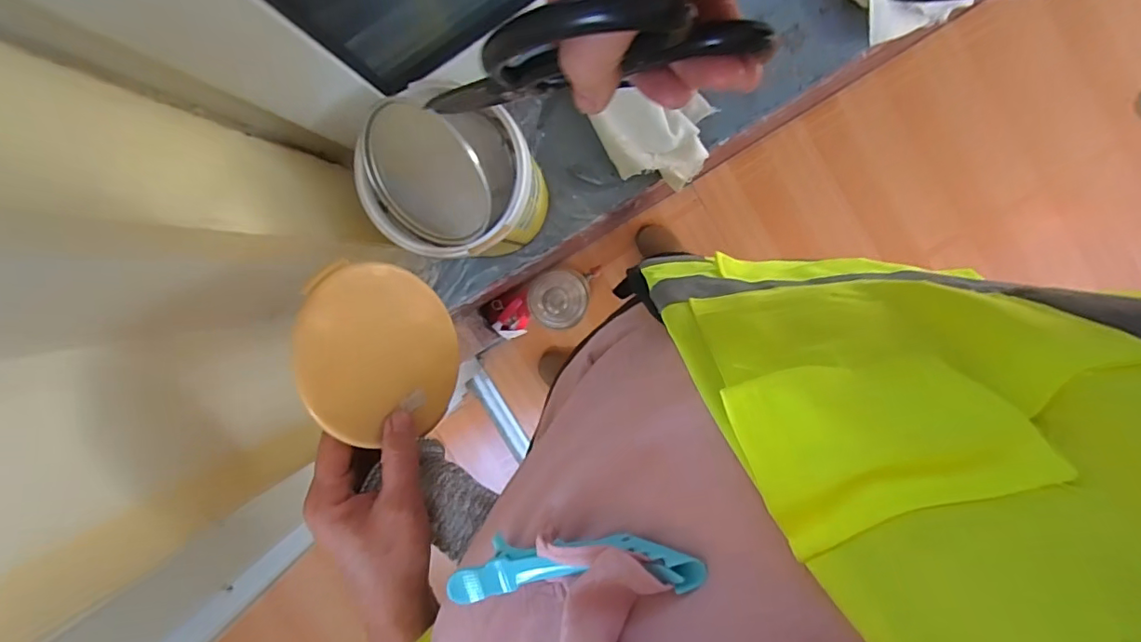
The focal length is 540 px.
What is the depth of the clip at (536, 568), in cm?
21.4
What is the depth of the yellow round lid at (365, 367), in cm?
36.0
